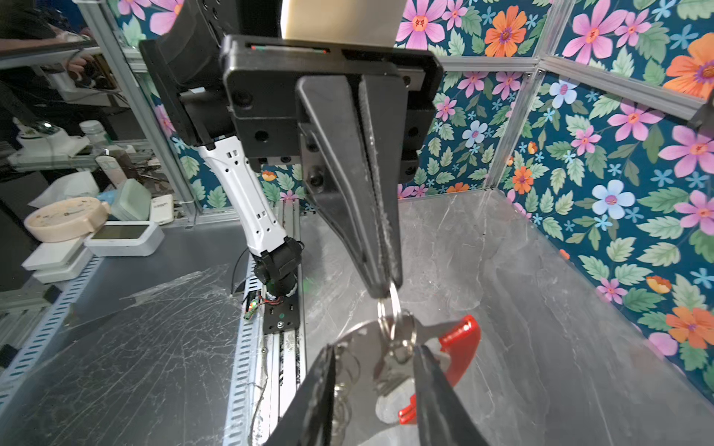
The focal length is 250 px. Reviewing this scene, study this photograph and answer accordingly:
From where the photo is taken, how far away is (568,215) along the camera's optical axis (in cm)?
71.5

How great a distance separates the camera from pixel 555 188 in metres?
0.744

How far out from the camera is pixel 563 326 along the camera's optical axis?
555mm

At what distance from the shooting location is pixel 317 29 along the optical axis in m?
0.107

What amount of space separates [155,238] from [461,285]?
0.778m

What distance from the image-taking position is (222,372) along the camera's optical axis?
450 millimetres

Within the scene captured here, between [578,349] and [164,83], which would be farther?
[578,349]

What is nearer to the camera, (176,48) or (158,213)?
(176,48)

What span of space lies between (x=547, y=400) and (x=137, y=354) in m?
0.753

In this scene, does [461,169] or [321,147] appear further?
[461,169]

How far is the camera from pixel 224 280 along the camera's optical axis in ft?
1.915

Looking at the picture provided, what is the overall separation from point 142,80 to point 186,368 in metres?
0.547

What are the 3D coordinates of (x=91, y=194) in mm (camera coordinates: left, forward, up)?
(745, 657, 51)

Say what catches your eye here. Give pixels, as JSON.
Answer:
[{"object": "red strip", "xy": [459, 342]}, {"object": "silver split ring", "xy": [391, 305]}, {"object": "small grey key", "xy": [392, 372]}]

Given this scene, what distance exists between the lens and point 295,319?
20.58 inches

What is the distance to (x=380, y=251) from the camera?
0.287ft

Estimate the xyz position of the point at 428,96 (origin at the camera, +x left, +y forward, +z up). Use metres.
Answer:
(-0.029, 0.136, 0.061)

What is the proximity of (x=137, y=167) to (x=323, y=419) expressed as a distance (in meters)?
1.074
